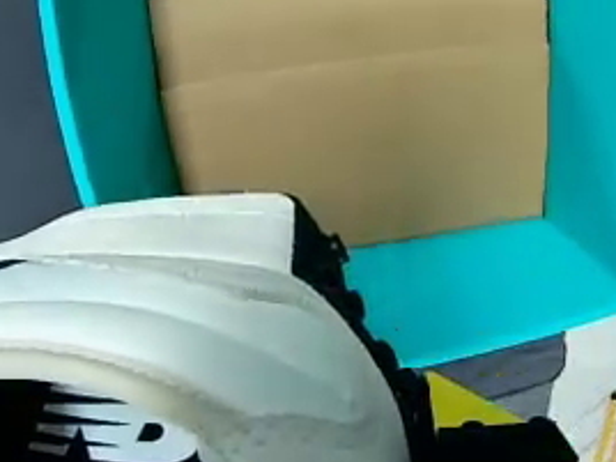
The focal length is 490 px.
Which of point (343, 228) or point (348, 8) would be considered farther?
point (343, 228)

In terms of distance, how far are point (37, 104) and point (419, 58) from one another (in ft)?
0.939

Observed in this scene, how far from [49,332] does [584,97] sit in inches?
12.47

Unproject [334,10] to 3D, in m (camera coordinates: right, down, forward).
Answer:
(0.014, -0.145, 0.296)

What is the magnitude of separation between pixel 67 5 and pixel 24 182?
0.701 feet

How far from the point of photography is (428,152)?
34.0 cm

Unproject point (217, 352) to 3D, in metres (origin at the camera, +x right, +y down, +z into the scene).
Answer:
(-0.015, 0.020, 0.075)

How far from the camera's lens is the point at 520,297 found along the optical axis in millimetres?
278

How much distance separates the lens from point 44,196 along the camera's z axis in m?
0.351

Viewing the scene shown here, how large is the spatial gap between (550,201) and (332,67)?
200 mm

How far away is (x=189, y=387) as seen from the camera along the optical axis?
2.75 inches

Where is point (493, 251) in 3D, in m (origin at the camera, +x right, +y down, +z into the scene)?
(0.134, 0.016, 0.334)

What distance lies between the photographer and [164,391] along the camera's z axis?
0.229ft

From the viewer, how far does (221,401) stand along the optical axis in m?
0.069

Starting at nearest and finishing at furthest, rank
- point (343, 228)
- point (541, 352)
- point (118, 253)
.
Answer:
1. point (118, 253)
2. point (343, 228)
3. point (541, 352)

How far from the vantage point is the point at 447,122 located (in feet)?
1.081

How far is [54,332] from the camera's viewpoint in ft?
0.247

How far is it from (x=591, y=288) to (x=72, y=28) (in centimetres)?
32.5

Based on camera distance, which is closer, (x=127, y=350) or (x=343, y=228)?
(x=127, y=350)

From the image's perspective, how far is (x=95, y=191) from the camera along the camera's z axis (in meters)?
0.208

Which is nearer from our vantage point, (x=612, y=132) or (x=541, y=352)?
(x=612, y=132)

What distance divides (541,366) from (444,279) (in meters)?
0.227

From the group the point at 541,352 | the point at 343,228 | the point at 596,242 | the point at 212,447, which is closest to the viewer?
the point at 212,447
